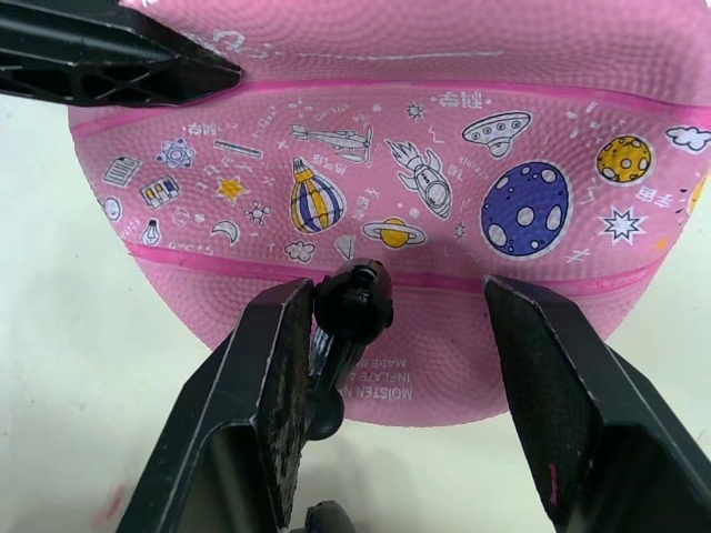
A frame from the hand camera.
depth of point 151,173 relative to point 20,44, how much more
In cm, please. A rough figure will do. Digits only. 3
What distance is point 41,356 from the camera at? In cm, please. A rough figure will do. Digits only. 25
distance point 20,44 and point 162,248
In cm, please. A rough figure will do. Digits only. 6
